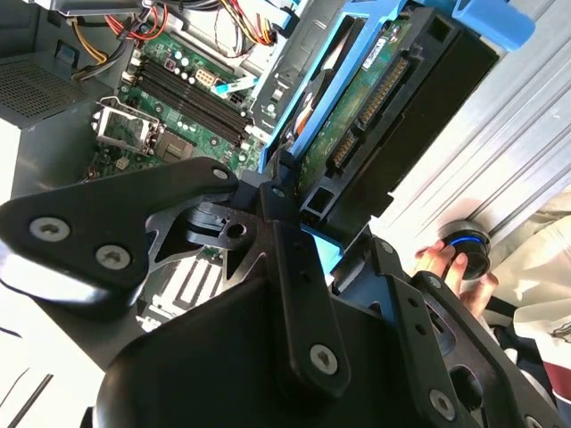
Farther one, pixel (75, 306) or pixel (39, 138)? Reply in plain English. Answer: Of pixel (75, 306) and pixel (39, 138), the camera is farther from pixel (39, 138).
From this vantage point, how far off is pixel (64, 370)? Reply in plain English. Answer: The photo places pixel (64, 370) at a depth of 6.5 cm.
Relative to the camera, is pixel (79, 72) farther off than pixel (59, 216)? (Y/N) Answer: Y.
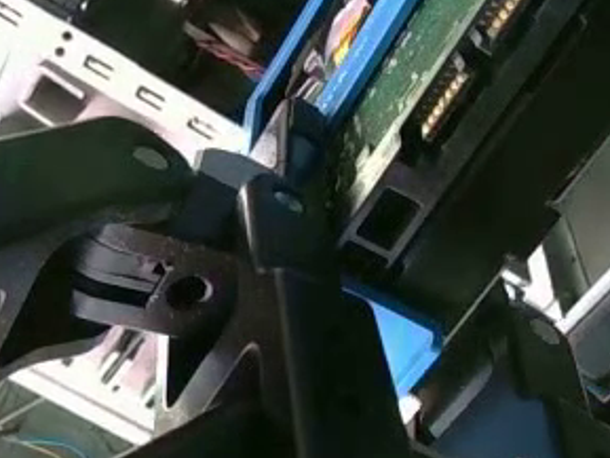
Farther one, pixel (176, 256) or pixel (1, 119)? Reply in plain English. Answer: Of pixel (176, 256) and pixel (1, 119), the camera is farther from pixel (1, 119).
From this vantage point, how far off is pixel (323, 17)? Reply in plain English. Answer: The photo places pixel (323, 17) at a depth of 20.3 cm.
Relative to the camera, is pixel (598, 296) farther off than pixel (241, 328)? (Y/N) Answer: Y.
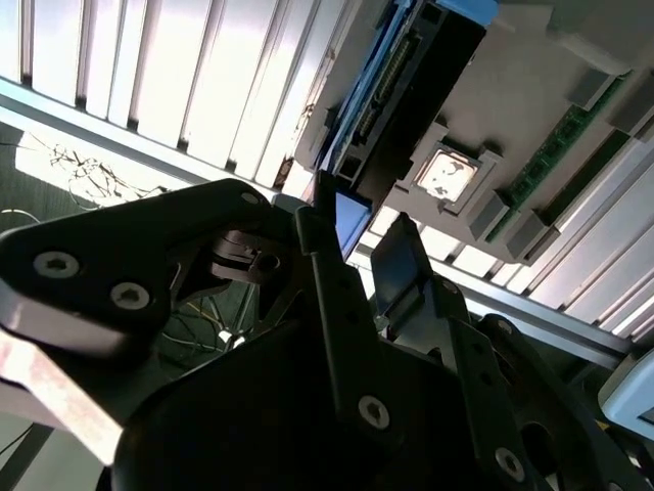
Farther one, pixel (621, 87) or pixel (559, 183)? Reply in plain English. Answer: Of pixel (621, 87) and pixel (559, 183), the camera is farther from pixel (559, 183).
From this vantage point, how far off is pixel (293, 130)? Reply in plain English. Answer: The photo places pixel (293, 130) at a depth of 30.2 cm.
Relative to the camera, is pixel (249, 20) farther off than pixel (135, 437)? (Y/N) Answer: Y.
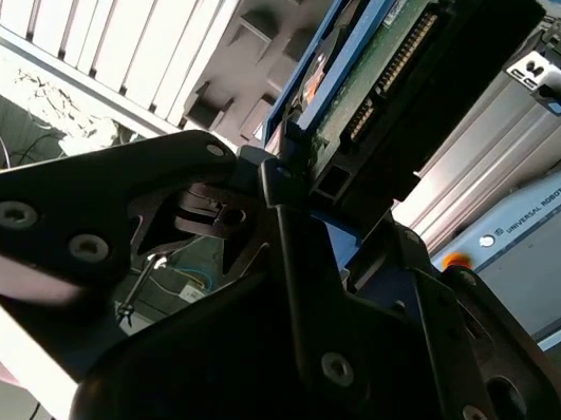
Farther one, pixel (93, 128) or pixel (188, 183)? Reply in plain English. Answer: Of pixel (93, 128) and pixel (188, 183), the camera is farther from pixel (93, 128).
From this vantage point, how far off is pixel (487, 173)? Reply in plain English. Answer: The photo places pixel (487, 173) at a depth of 49.5 cm.
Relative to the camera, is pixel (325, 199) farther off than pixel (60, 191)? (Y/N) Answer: Y.
